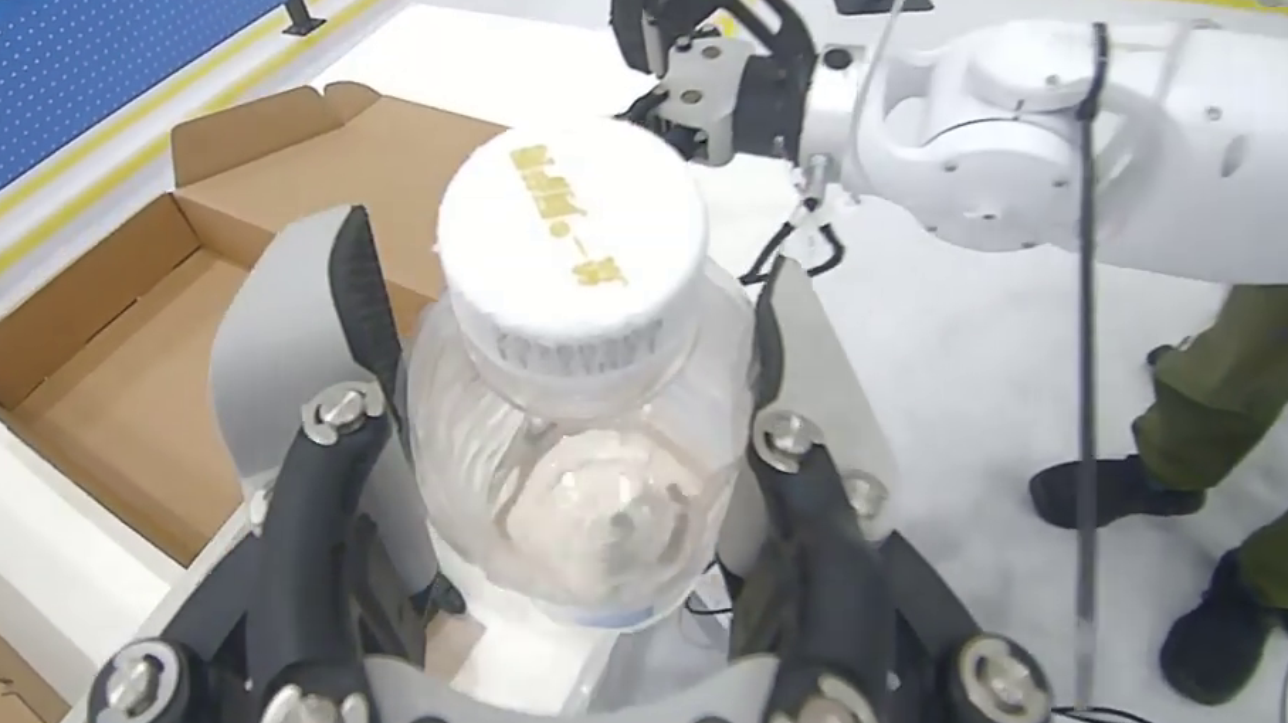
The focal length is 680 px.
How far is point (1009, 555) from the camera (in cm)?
105.1
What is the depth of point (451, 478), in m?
0.104
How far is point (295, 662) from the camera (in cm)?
6.6
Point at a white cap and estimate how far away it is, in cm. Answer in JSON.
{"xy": [569, 250], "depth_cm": 8.6}
